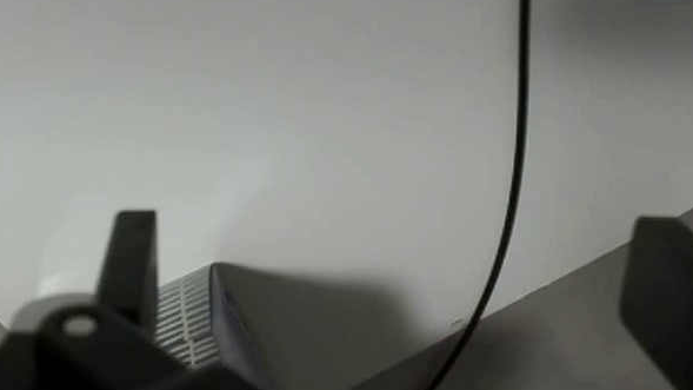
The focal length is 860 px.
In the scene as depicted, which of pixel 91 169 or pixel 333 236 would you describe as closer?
pixel 91 169

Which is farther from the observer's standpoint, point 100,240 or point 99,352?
point 100,240

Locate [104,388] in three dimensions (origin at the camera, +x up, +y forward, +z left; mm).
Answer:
(-23, 100, 28)

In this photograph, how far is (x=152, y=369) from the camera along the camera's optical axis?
0.10 metres

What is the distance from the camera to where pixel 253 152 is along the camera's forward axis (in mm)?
419

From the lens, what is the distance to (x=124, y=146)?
404 mm

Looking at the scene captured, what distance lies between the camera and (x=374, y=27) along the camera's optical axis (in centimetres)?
40.3

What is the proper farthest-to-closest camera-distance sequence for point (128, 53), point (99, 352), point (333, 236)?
point (333, 236) → point (128, 53) → point (99, 352)

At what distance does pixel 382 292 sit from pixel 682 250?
326 millimetres

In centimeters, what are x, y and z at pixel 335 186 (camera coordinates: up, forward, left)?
(0.4, 43.7, 0.6)

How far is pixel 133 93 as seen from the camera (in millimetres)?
393

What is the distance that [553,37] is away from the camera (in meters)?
0.42

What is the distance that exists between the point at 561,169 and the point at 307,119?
13.6cm

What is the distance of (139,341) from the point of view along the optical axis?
0.11m

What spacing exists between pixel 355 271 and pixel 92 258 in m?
0.14

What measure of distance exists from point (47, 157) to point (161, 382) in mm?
328

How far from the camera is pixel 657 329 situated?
6.25 inches

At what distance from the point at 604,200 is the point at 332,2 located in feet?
0.60

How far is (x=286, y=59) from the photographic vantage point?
0.40 m

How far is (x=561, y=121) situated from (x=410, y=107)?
0.08 meters

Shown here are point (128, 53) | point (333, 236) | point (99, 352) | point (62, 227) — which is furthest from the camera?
point (333, 236)

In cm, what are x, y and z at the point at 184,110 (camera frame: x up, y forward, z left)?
(4.0, 40.2, 7.7)

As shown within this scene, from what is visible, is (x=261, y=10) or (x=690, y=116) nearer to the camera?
(x=261, y=10)
